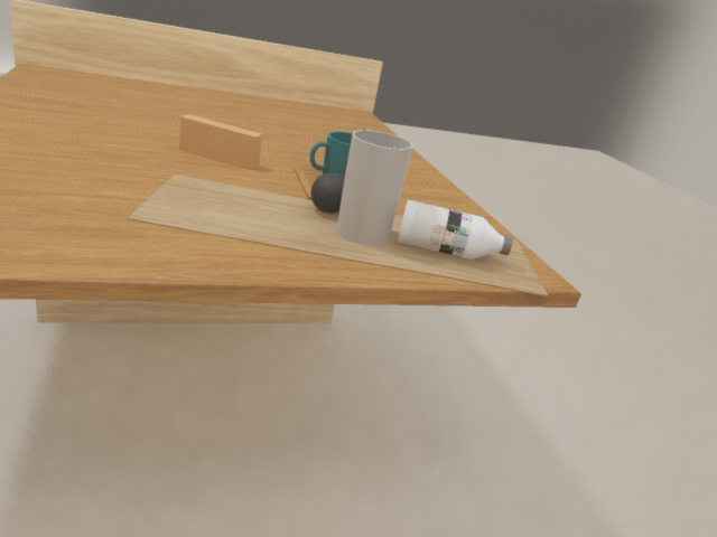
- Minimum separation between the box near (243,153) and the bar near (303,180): 7.1 centimeters
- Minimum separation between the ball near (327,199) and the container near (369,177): 1.6 centimeters
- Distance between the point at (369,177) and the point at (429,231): 12.4 centimeters
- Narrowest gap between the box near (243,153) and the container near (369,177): 25.9 centimeters
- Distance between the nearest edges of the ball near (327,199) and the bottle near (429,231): 9.5 centimeters
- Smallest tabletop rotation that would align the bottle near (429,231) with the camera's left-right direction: 9 degrees
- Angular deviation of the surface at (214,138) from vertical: 0 degrees
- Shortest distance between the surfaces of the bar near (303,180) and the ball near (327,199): 3.1 centimeters
